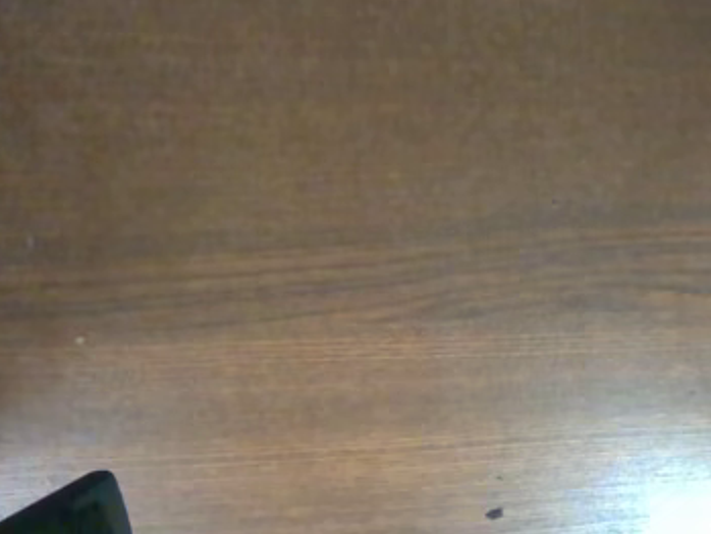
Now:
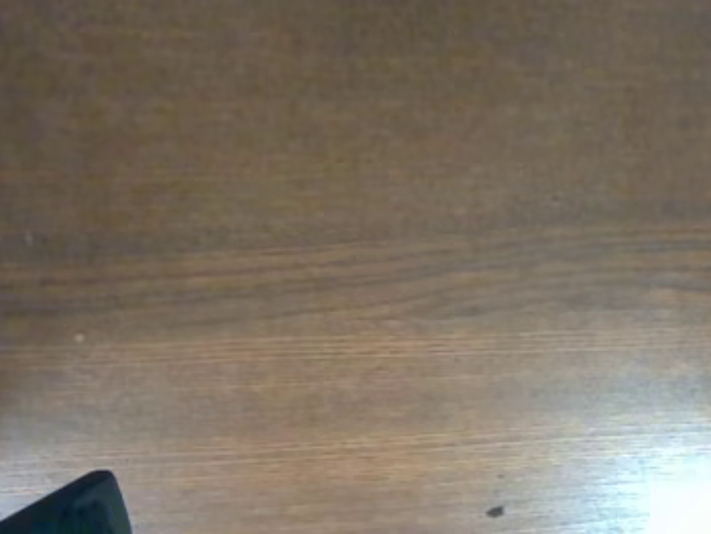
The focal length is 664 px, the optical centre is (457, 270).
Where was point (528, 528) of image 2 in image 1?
[527, 530]
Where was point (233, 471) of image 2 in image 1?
[233, 474]
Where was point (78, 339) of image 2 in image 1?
[78, 342]
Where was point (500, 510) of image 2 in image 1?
[499, 512]
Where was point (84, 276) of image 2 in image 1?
[84, 279]
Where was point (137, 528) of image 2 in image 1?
[137, 531]
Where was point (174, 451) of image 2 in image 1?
[174, 453]
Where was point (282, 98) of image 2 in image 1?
[281, 102]
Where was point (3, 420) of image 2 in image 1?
[3, 423]
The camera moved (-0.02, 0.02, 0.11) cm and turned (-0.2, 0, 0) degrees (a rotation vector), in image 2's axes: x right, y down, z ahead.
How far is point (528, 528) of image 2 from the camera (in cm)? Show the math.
Same point in image 1: (527, 530)
Lens distortion: small
Without the rotation = (527, 530) rotated by (0.2, 0, 0) degrees = (527, 527)
Shift in x = 527 - 528 = -1 px, too small to triangulate
Depth by eye ~ 32.6 cm
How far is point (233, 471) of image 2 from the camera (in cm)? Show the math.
Same point in image 1: (233, 474)
Lens distortion: small
Without the rotation = (233, 474) rotated by (0.2, 0, 0) degrees = (233, 471)
Shift in x = 233 - 233 = 0 px, too small to triangulate
Depth by eye ~ 29.9 cm
